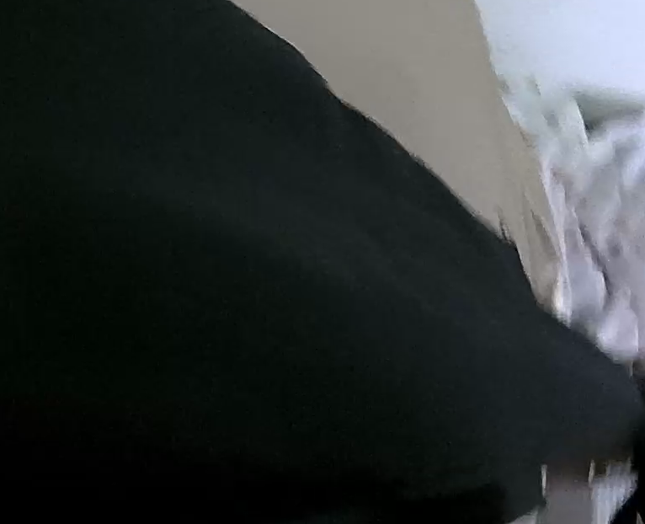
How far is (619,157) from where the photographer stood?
2.810 ft

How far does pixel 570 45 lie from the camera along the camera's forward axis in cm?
74.2

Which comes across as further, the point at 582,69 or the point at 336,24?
the point at 582,69

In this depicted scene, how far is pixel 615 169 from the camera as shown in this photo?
0.851m

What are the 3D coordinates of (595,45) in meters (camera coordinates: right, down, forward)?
(0.431, -0.393, 0.732)

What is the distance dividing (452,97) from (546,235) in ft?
1.259

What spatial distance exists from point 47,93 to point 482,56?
484 millimetres

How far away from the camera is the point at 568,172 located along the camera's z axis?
31.08 inches

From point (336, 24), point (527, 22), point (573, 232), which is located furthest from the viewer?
point (573, 232)

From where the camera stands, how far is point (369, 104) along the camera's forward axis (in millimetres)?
245

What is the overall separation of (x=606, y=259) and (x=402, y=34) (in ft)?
2.278

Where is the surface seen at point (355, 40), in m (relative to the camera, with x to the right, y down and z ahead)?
(0.014, -0.116, 0.252)

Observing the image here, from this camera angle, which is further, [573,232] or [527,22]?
[573,232]

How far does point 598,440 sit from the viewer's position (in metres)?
0.164

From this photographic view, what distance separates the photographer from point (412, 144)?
27.7 centimetres

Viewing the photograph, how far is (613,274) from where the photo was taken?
0.823 m

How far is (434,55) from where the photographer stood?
1.172 ft

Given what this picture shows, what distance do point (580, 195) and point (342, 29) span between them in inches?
29.39

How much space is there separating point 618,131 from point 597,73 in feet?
0.409

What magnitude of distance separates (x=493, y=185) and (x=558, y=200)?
1.514 feet

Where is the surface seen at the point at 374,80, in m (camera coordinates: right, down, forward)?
(0.024, -0.096, 0.258)

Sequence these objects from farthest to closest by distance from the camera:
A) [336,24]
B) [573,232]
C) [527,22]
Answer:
[573,232], [527,22], [336,24]
